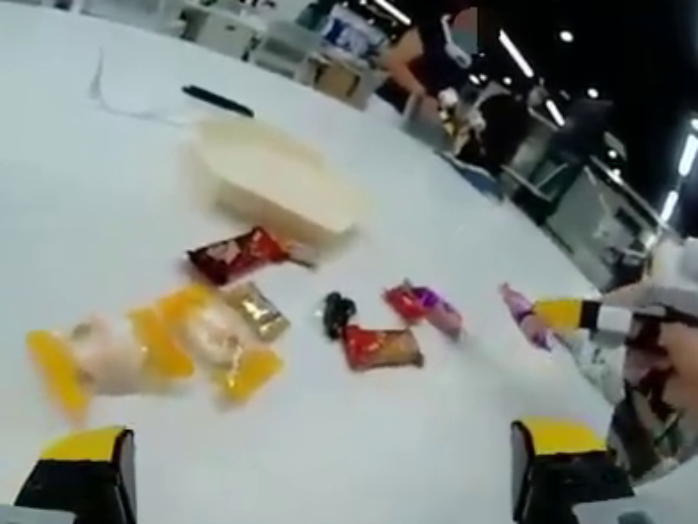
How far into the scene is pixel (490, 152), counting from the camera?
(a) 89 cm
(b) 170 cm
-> (b) 170 cm
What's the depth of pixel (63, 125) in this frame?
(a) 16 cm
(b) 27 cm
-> (b) 27 cm
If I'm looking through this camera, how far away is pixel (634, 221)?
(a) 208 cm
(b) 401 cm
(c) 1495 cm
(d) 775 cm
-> (b) 401 cm
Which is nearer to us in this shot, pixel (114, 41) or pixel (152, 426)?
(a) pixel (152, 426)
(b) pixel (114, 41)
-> (a) pixel (152, 426)
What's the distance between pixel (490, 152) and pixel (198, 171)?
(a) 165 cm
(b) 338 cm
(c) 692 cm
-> (a) 165 cm
